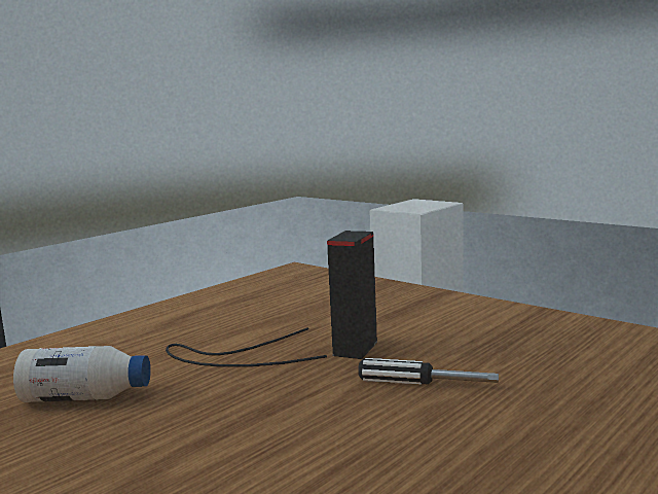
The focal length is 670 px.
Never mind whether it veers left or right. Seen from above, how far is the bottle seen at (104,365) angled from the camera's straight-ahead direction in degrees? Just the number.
88
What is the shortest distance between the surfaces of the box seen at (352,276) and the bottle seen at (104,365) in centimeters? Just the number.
19.3
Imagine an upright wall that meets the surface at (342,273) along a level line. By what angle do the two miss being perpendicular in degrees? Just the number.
90
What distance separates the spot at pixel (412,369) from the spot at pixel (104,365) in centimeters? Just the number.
29.4
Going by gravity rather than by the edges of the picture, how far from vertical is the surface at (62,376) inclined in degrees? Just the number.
18
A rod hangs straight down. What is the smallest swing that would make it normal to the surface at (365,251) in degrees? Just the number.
90
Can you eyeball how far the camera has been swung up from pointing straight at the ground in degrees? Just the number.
77
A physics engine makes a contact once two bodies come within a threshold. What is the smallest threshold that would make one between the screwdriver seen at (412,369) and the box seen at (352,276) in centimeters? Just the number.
4.1
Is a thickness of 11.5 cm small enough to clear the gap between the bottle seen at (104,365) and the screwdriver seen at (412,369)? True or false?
true
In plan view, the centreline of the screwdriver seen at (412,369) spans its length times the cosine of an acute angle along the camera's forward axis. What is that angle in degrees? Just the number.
74
